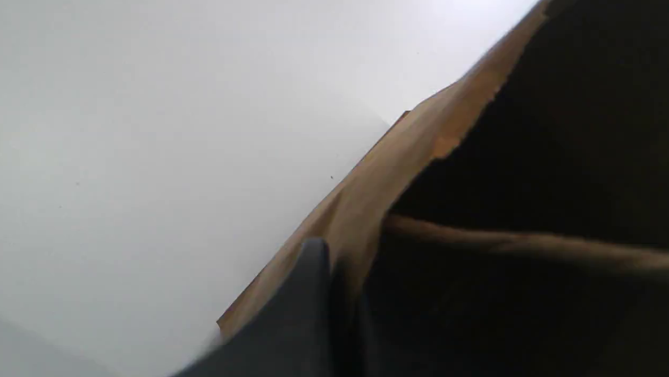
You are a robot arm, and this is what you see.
Distance of the spot at column 103, row 12 from the lens?
A. 86 centimeters
B. 414 centimeters
C. 189 centimeters
D. 39 centimeters
D
Distance of the spot at column 132, row 142 from the lens?
A. 54 centimeters
B. 18 centimeters
C. 38 centimeters
D. 26 centimeters
C
Distance of the spot at column 258, row 193 from the lens?
A. 80 centimeters
B. 38 centimeters
C. 19 centimeters
B
Distance of the spot at column 146, row 208 from the lens?
A. 37 centimeters
B. 22 centimeters
A
